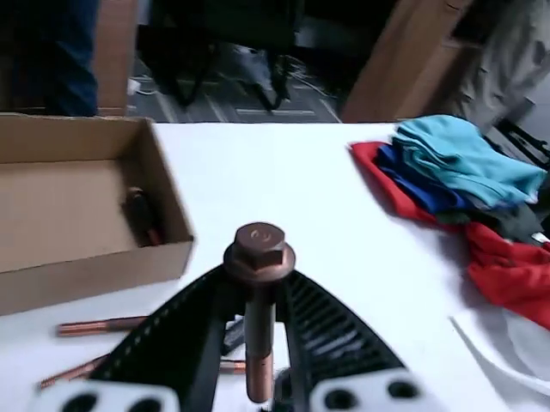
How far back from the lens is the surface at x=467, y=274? 43.9 centimetres.
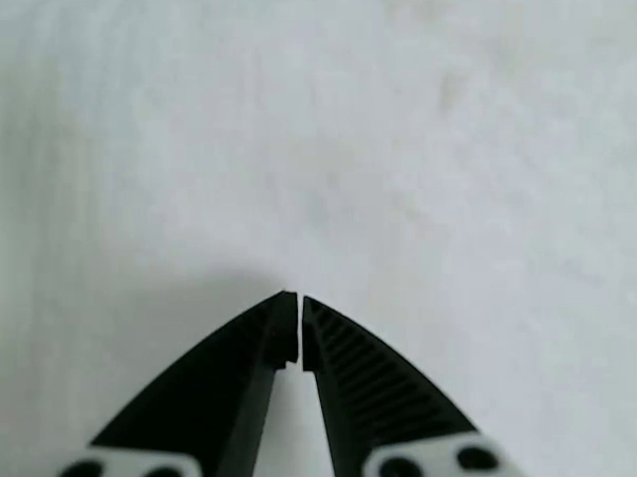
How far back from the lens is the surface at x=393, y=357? 10.6 centimetres.
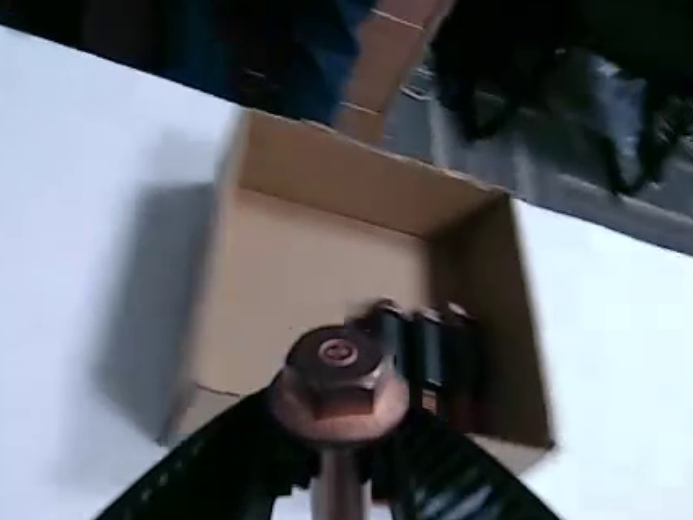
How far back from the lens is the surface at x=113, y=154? 37.6 centimetres.
